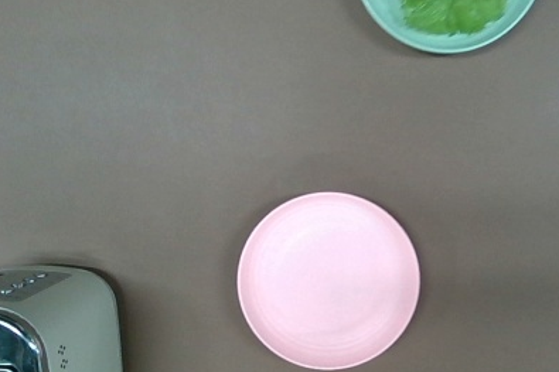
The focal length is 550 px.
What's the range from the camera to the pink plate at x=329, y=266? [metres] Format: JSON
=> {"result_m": 0.613}
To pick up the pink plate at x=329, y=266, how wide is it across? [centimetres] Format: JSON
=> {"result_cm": 19.9}
